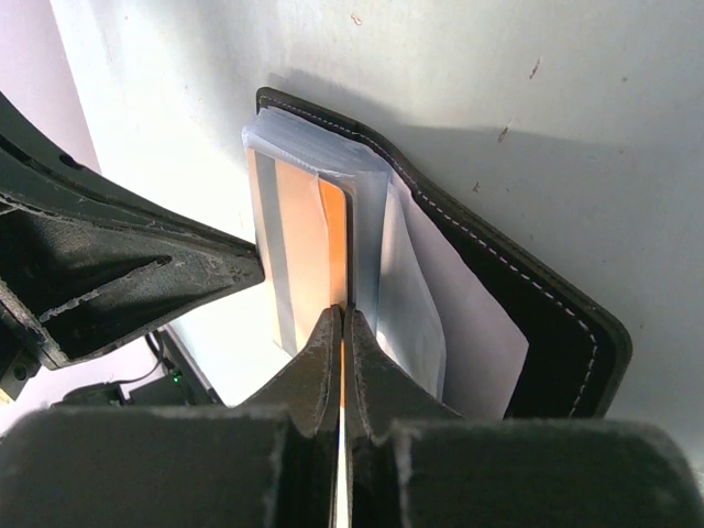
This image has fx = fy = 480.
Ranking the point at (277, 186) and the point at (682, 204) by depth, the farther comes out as the point at (277, 186).
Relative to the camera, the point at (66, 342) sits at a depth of 17.4 centimetres.
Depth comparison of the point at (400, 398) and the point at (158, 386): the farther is the point at (158, 386).
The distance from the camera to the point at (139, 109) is 36.0 centimetres.
